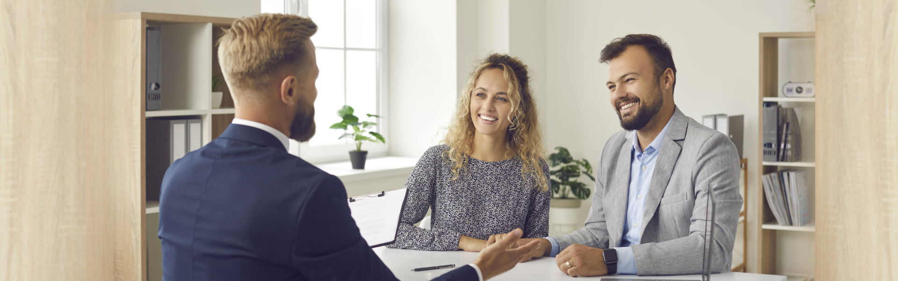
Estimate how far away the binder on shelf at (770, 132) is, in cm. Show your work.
Edge pixels: (771, 103), (771, 161)
Real size ≈ 32.5 cm
Apparent size = 161 - 103 = 58 px
Focal length ≈ 640 px
Depth = focal length * real size / apparent size = 640 * 32.5 / 58 = 358.6 cm
